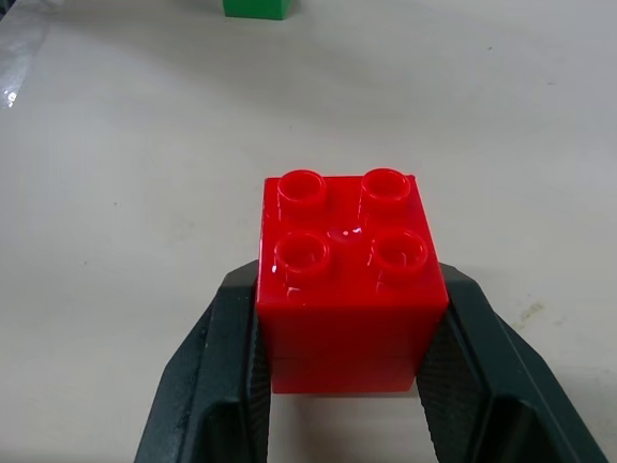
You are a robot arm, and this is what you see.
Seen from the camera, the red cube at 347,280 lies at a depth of 0.070m.
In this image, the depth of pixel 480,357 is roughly 0.062m.
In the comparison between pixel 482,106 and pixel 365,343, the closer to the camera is pixel 365,343.
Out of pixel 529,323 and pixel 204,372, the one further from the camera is pixel 529,323.
